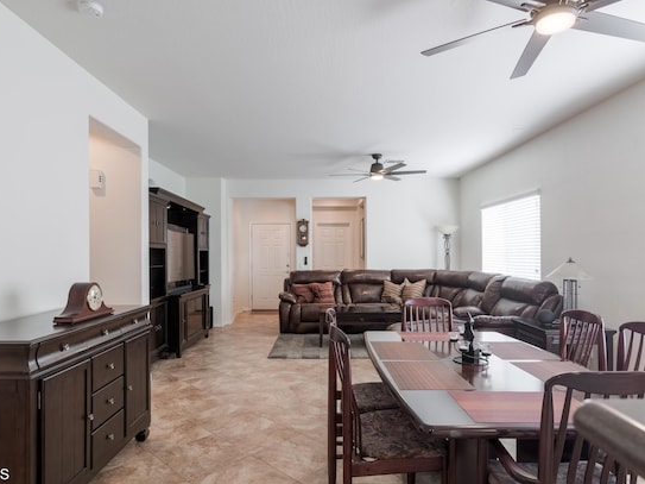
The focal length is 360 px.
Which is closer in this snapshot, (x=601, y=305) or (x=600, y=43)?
(x=600, y=43)

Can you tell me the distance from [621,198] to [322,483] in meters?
3.40

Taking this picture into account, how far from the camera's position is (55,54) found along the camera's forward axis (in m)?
2.34

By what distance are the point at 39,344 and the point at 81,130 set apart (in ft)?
5.78

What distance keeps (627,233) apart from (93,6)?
4.28 m

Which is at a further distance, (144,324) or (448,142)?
(448,142)

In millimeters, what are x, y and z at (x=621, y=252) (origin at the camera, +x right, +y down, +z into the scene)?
(2619, 95, 3314)

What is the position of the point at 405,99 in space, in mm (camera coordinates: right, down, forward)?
(752, -1304, 3361)

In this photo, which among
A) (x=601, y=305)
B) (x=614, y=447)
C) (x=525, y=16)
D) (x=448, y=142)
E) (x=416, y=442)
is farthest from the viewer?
(x=448, y=142)

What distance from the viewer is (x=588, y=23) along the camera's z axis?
1840 mm

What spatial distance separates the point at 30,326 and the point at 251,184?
17.5ft

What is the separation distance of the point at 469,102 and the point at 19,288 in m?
3.82

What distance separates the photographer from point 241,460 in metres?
2.32

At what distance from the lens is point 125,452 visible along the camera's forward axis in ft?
7.85

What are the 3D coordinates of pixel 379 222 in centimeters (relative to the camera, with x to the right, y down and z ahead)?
(108, -36, 701)

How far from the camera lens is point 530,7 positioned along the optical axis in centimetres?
173

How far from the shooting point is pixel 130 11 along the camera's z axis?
202 cm

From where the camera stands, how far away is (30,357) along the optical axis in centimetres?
150

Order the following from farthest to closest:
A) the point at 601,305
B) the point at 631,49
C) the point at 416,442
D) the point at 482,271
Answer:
the point at 482,271
the point at 601,305
the point at 631,49
the point at 416,442

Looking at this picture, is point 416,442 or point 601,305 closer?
point 416,442

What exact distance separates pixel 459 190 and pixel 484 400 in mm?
6069

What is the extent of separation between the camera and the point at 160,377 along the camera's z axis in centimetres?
384

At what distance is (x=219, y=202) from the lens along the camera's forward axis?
6.55 metres
